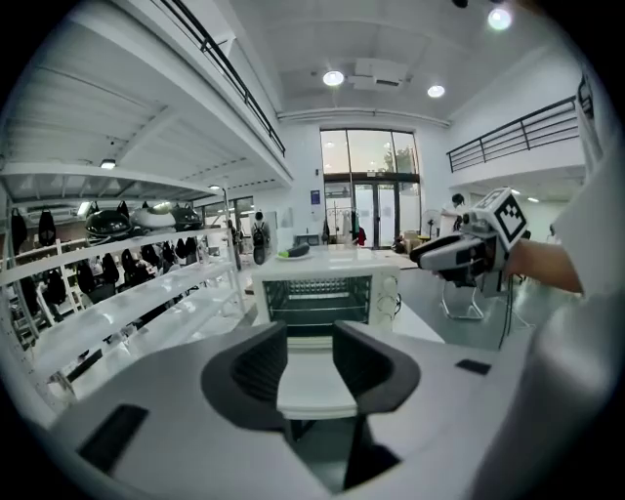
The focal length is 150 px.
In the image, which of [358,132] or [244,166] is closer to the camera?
[244,166]

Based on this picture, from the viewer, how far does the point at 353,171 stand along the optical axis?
14.818 feet

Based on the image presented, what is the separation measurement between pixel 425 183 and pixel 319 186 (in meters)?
3.753

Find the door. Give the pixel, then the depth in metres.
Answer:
[318, 334], 0.455 metres

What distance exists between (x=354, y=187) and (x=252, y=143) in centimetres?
366.5

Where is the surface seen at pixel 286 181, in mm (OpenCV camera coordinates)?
(-663, -1928, 3876)

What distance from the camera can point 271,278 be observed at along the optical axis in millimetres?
399

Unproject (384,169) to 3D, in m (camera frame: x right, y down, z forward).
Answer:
(2.575, -2.801, 4.431)

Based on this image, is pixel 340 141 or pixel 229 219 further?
pixel 340 141

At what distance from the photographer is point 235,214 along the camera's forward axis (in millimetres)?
5125

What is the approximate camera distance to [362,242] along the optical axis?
4.534 metres

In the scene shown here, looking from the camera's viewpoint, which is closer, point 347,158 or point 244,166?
point 244,166

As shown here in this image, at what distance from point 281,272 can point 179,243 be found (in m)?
1.826

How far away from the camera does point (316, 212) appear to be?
4604mm

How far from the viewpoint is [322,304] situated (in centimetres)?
57.6

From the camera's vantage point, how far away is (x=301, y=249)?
0.541m

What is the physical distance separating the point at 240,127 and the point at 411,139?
597.3 cm

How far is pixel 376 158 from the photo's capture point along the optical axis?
4.381 meters
